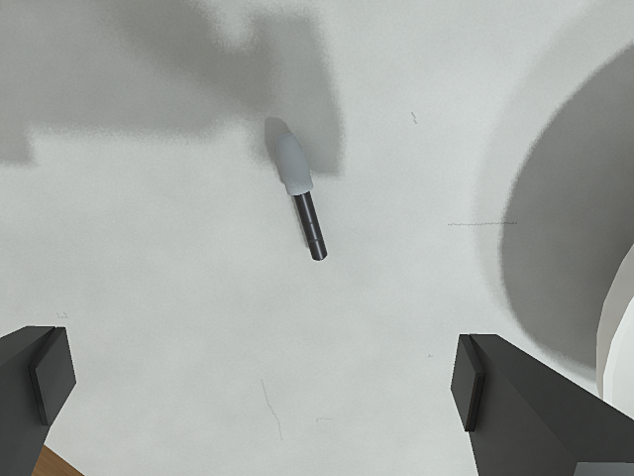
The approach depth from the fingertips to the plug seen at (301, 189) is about 7.4 centimetres.
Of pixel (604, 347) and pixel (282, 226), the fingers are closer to pixel (282, 226).
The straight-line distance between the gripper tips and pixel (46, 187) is 12.5 centimetres.
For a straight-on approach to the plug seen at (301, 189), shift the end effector 0.9 centimetres right and 1.9 centimetres up.
